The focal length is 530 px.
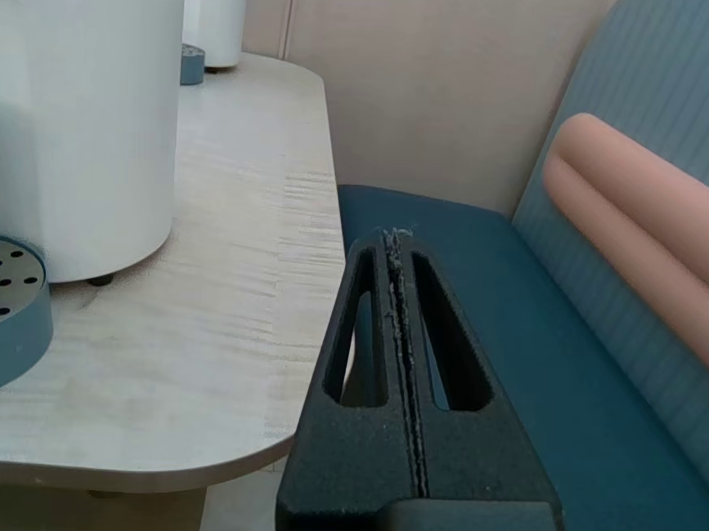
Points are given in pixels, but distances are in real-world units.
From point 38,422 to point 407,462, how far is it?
0.988ft

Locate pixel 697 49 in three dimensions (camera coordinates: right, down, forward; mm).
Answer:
(634, -400, 979)

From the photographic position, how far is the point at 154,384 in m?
0.34

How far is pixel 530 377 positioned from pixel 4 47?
85.6 centimetres

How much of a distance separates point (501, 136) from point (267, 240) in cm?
114.6

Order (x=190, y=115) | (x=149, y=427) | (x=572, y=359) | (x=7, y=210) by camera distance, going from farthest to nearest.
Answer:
(x=572, y=359), (x=190, y=115), (x=7, y=210), (x=149, y=427)

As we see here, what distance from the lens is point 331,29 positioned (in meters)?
1.29

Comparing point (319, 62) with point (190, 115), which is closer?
point (190, 115)

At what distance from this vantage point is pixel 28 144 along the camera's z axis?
1.087 feet

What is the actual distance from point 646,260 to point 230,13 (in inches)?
36.07

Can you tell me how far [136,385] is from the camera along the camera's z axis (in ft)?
1.09

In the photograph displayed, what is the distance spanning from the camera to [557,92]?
1444 mm

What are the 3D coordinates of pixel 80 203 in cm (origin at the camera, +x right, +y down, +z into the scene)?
(-19.7, -4.4, 37.0)

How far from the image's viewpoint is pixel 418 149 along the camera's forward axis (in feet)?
4.88

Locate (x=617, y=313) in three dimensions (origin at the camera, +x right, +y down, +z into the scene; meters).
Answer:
(0.521, 0.096, 1.046)

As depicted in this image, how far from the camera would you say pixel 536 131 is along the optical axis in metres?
1.50

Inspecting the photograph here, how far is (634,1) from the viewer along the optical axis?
3.798ft

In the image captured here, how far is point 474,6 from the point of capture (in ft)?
4.26

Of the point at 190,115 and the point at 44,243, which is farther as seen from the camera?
the point at 190,115

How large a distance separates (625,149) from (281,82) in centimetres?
71.7

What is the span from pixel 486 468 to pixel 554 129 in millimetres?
1474

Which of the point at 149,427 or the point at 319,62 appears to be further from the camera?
the point at 319,62

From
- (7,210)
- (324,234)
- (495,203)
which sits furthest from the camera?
(495,203)
